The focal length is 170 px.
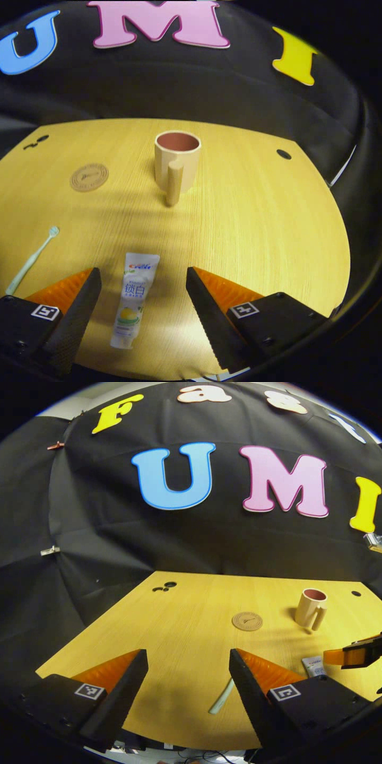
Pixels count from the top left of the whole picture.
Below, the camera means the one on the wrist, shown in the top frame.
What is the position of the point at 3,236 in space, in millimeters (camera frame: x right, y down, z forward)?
(-363, 108, 168)

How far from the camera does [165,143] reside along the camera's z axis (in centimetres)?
30.5

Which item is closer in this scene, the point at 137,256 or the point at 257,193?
the point at 137,256

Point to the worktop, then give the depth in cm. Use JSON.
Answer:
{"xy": [257, 222], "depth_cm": 29.9}

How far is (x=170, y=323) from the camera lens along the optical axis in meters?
0.159

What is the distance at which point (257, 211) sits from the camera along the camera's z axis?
0.317 meters

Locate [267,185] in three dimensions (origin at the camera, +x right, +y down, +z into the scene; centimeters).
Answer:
(18.5, -1.7, 38.0)

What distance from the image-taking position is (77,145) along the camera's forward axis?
40.8 cm

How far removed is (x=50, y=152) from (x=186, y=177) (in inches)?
16.89

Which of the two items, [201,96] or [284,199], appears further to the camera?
[201,96]

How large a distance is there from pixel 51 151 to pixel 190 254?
50.9cm

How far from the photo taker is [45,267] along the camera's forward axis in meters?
0.168

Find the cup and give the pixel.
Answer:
(176, 159)

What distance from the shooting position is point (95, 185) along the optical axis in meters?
0.308

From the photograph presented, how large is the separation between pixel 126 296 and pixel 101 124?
2.002 ft

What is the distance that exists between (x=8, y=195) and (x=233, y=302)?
50.4cm

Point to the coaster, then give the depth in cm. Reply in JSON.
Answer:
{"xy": [88, 177], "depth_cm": 32.0}

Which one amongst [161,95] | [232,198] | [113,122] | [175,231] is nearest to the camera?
[175,231]

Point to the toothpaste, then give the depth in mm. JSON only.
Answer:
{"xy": [135, 300], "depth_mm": 169}

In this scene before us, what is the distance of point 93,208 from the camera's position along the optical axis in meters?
0.267

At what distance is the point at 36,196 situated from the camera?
0.257m
